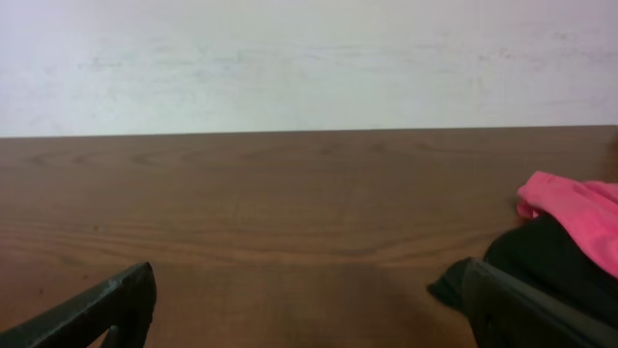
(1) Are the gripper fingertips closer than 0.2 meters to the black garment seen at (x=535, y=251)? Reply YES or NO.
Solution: NO
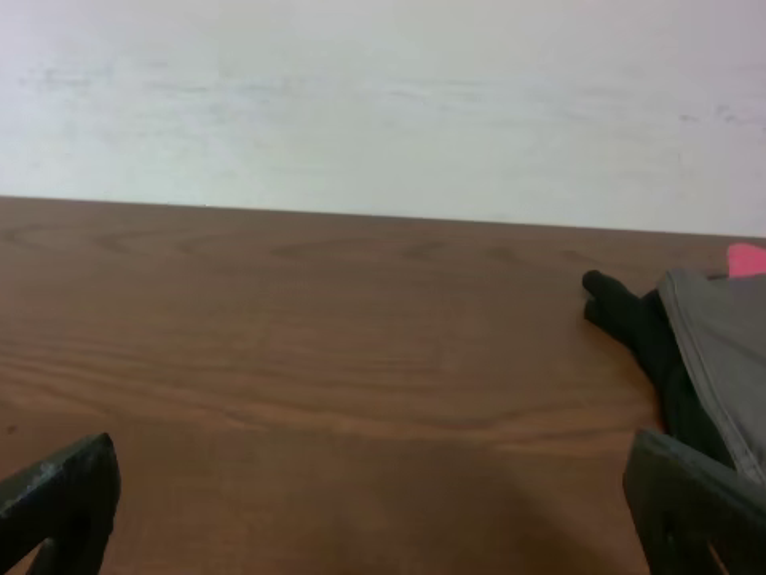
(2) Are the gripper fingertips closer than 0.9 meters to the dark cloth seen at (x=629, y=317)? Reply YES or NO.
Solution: YES
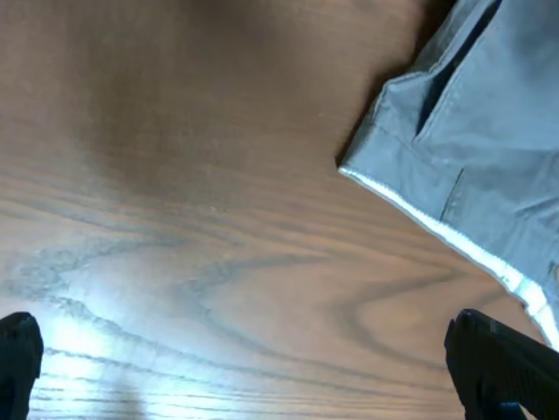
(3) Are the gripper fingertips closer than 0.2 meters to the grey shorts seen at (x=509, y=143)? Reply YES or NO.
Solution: NO
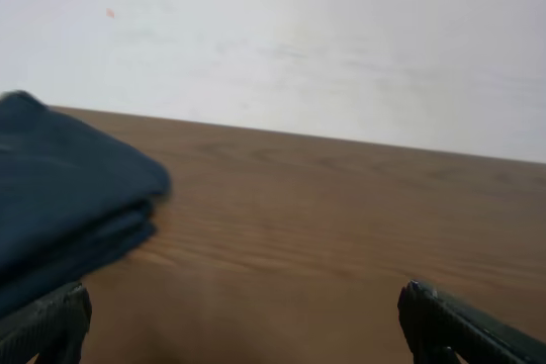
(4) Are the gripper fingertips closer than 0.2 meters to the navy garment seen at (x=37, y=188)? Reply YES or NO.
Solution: NO
